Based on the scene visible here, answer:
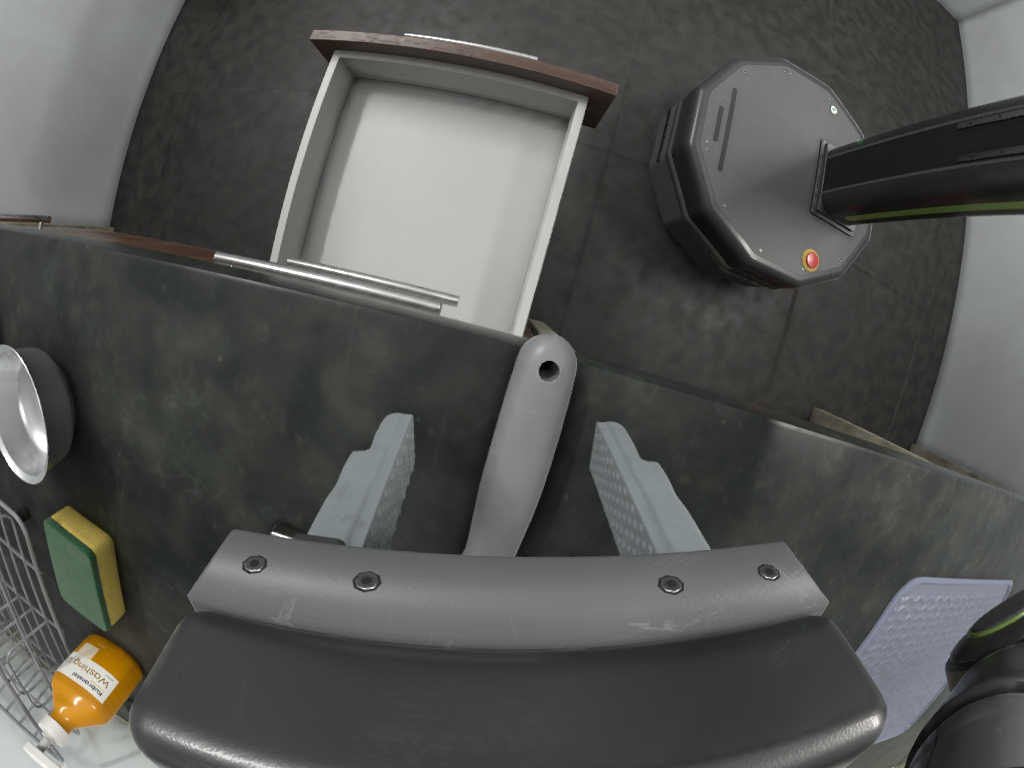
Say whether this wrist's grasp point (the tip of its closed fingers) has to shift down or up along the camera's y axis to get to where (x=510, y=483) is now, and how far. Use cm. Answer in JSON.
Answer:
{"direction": "down", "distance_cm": 2.5}

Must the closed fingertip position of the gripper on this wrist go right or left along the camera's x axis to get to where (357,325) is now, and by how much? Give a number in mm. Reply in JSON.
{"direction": "left", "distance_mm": 73}

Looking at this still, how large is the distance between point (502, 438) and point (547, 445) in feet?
0.068

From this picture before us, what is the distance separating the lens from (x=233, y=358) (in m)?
0.212

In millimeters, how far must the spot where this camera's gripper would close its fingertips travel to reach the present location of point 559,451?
72

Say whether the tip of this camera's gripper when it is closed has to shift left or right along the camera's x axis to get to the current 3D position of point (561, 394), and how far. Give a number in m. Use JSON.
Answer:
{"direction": "right", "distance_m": 0.025}

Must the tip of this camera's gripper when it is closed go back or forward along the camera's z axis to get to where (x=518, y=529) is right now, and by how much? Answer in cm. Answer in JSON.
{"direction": "forward", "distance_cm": 5.1}

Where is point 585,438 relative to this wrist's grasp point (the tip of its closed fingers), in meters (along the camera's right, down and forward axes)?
(0.041, 0.007, 0.064)

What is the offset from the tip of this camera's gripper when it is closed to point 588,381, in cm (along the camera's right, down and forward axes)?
(4.1, -2.3, 5.8)

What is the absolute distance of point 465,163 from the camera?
588mm

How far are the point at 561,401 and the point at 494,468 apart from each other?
0.145ft

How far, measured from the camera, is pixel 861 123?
0.908 m

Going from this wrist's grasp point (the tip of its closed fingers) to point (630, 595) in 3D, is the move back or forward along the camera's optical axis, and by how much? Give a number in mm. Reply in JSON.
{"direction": "back", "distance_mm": 97}

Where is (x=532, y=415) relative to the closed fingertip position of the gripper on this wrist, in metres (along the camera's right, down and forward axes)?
(0.012, -0.007, 0.035)

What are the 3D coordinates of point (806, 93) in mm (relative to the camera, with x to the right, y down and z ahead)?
(632, -623, 668)

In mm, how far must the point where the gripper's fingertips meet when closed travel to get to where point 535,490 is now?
56

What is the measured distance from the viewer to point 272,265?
306 millimetres

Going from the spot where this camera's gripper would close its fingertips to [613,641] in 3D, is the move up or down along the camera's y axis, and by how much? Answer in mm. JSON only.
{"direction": "down", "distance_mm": 16}

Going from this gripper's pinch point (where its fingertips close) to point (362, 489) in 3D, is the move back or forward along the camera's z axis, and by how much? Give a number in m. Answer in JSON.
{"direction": "back", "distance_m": 0.053}

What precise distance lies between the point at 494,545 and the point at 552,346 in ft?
0.339
